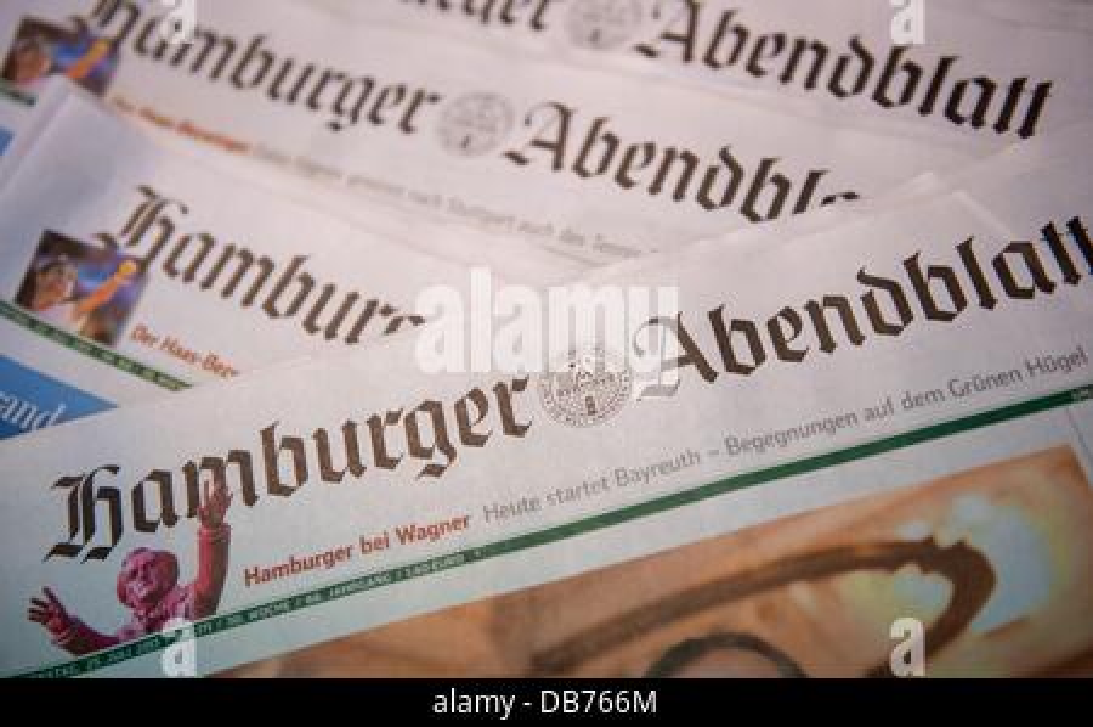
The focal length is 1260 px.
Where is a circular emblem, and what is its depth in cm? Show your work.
Position in the image: (586, 387)
Edges: (540, 399), (630, 375)
Size in pixels = √((630 - 540)² + (399 - 375)²) = 93 px
Real size ≈ 3.0 cm
Depth = focal length × real size / size in pixels = 1260 × 3.0 / 93 = 40.6 cm
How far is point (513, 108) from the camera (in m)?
0.47
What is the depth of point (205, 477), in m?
0.41
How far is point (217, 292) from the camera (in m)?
0.45
